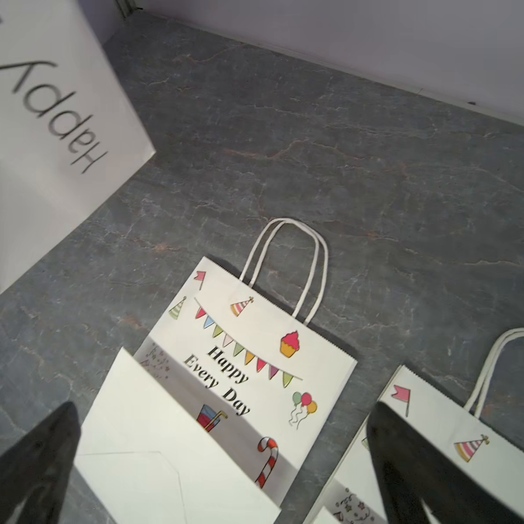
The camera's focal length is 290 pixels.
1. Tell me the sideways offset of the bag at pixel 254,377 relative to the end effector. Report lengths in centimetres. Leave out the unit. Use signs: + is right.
+3.6
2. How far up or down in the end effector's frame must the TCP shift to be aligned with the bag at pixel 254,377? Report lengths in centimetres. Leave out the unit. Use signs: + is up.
-16.8
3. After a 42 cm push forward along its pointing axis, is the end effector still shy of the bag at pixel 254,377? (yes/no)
No
